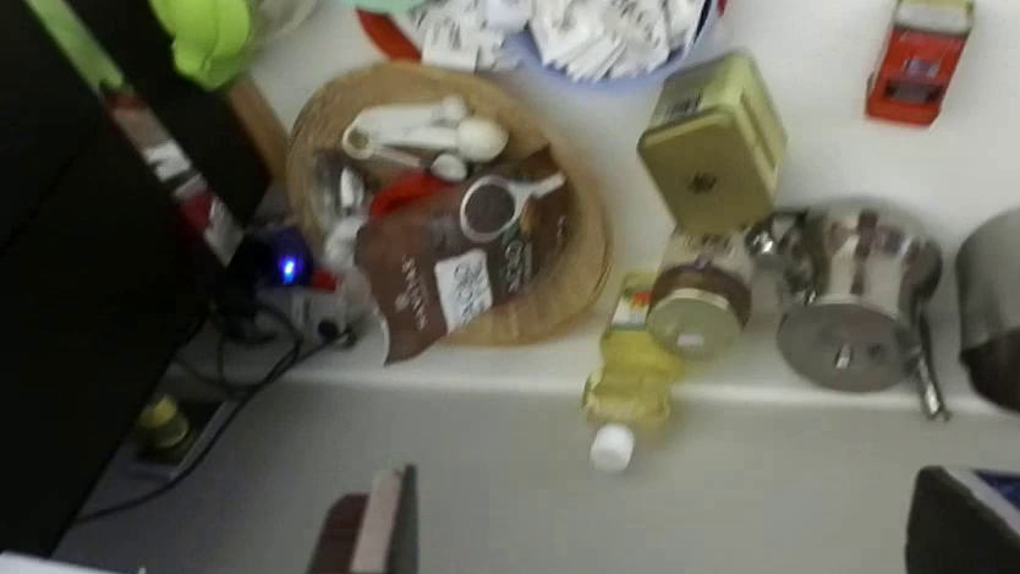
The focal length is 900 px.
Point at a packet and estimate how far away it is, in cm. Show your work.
Location: (454, 252)
Opposite edges: (375, 297), (569, 209)
Apparent size = √((569 − 375)² + (297 − 209)²) = 213 px
Physical size ≈ 17.8 cm
Depth = focal length × physical size / apparent size = 900 × 17.8 / 213 = 75.2 cm
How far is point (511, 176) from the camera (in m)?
0.681
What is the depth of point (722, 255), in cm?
69.1
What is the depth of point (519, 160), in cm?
69.0
